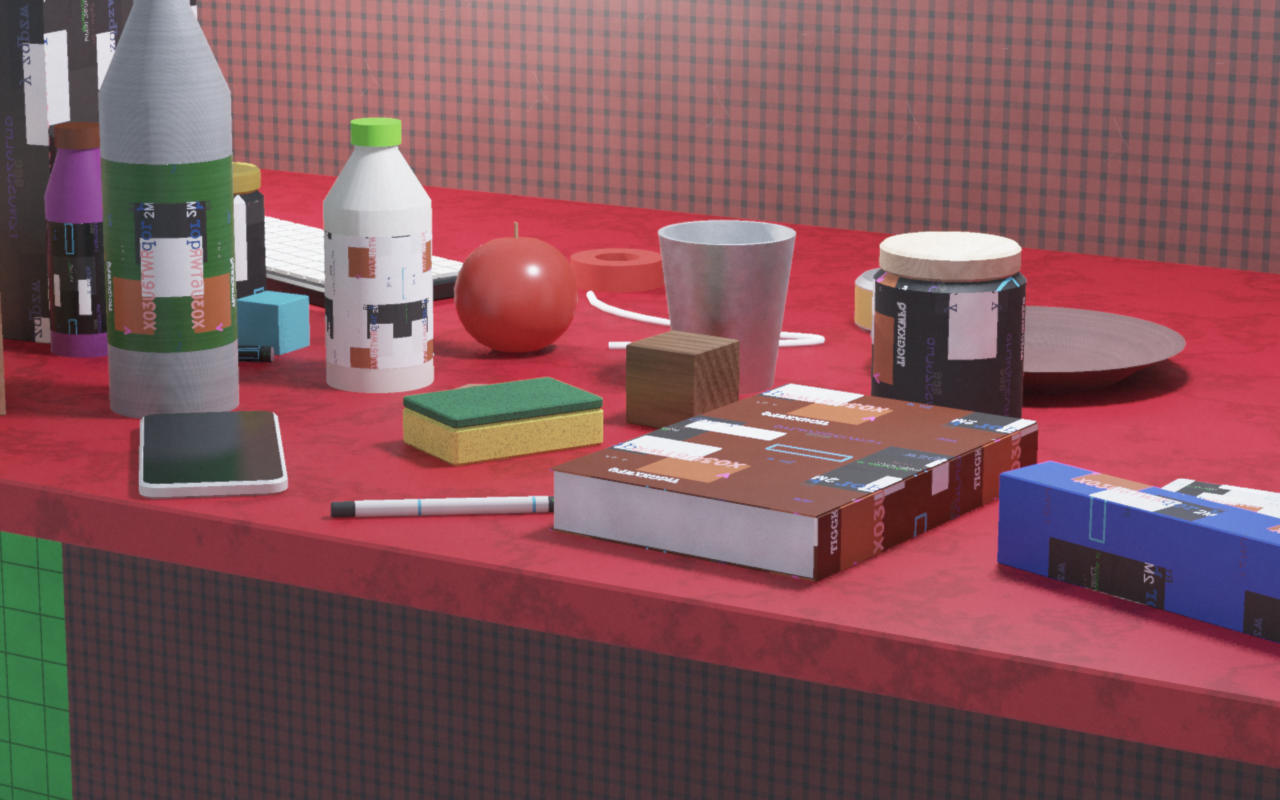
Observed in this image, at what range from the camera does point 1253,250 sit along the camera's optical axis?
2.222 metres

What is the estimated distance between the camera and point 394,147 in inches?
72.17

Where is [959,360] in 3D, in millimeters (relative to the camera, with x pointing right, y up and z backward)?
(180, 22, -1718)

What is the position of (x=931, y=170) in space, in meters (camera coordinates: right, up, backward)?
(0.224, 0.176, -2.341)

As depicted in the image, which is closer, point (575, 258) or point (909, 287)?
point (909, 287)

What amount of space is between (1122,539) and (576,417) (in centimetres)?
38.3

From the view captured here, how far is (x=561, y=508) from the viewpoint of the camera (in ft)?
5.063

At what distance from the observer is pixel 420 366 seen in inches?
72.87

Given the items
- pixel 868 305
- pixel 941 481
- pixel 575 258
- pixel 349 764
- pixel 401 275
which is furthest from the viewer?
pixel 349 764

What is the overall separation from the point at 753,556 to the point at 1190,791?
95.5 centimetres

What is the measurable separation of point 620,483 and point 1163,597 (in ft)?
0.910

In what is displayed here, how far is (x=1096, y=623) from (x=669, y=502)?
0.227m

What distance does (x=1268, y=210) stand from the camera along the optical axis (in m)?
2.211

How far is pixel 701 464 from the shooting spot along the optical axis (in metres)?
1.548

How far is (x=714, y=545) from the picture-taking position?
1.494 metres

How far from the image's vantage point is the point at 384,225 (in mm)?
1818

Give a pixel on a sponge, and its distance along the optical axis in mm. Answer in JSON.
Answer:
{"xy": [502, 421], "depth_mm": 1680}

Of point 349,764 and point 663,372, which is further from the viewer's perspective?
point 349,764

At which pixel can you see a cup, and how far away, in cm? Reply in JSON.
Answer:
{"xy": [730, 287], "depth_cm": 181.5}
